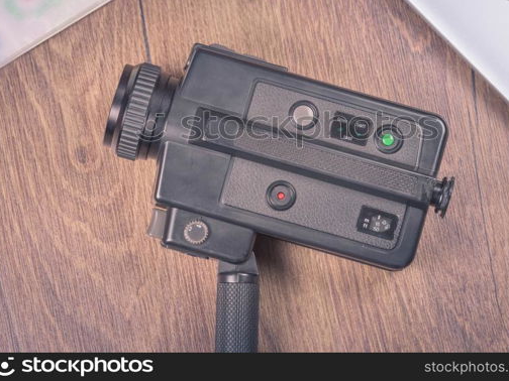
grip width for the black 8mm movie camera at pixel (275, 168):
18.3 cm
the camera handle grip measured width:
2.2 cm
the ribbed focus ring at pixel (137, 111) length estimate:
5.2 cm
the black 8mm movie camera at pixel (275, 168) z-depth:
50.5 cm
distance camera to the camera lens ring at pixel (118, 106):
51.7 cm
the camera lens ring at pixel (118, 106) measured length:
4.6 cm
